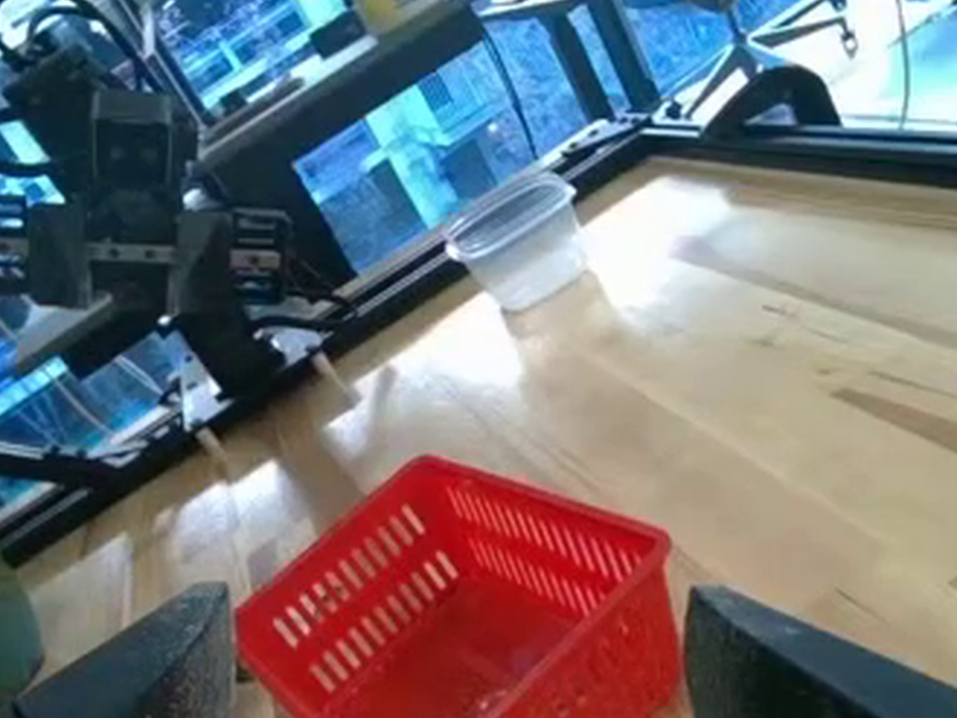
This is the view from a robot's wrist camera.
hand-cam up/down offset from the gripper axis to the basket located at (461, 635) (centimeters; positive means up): -14.3
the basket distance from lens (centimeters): 37.8
